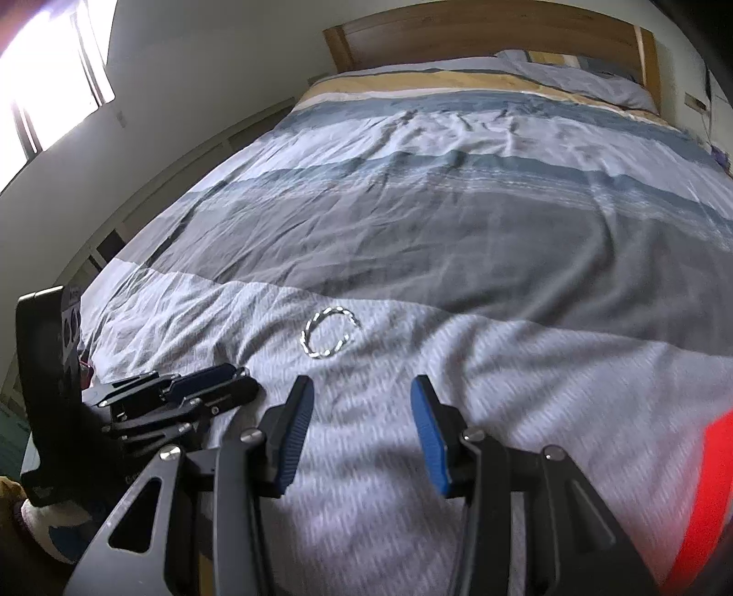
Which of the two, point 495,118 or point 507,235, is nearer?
point 507,235

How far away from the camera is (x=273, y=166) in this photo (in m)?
0.497

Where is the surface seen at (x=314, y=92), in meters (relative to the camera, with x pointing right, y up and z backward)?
(-0.221, 1.001, -1.006)

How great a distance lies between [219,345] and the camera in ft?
0.661

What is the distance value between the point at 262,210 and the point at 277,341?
23.8cm

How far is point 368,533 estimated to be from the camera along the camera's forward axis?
0.322 feet

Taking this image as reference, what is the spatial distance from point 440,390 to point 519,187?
231 mm

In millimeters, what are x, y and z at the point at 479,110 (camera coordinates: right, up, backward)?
(270, 458, -489)

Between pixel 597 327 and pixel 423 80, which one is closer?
pixel 597 327

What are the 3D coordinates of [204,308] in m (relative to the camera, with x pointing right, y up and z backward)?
(-0.153, 0.000, -0.241)

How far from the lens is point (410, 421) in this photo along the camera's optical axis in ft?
0.429

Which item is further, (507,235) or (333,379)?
(507,235)

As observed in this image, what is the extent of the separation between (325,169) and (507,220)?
289mm

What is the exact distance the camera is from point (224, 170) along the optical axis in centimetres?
64.3

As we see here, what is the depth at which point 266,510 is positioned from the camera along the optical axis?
11.4 cm

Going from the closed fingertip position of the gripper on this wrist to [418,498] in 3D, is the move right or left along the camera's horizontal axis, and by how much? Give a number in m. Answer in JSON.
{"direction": "right", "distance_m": 0.024}

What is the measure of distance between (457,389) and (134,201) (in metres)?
1.459

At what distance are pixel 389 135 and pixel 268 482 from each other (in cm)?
52.7

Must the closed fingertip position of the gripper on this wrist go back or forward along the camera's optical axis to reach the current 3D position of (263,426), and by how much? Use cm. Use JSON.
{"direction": "back", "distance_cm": 4.5}

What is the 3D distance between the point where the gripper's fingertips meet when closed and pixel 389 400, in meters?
0.021

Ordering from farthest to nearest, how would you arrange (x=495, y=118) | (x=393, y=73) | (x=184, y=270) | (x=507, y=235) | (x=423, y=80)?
1. (x=393, y=73)
2. (x=423, y=80)
3. (x=495, y=118)
4. (x=184, y=270)
5. (x=507, y=235)

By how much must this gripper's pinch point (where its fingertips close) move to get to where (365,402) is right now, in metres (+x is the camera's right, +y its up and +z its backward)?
(0.000, -0.013, -0.015)

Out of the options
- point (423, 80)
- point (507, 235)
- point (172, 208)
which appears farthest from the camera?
point (423, 80)

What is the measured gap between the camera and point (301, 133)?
2.236 feet

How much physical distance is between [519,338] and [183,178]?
1.551m

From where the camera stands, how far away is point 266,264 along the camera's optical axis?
0.842 feet

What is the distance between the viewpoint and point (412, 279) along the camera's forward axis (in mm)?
192
